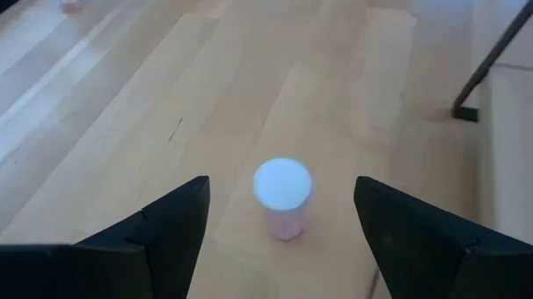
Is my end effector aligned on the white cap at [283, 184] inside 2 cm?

yes

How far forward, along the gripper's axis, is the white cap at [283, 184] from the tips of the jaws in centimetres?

Approximately 1.9 cm.

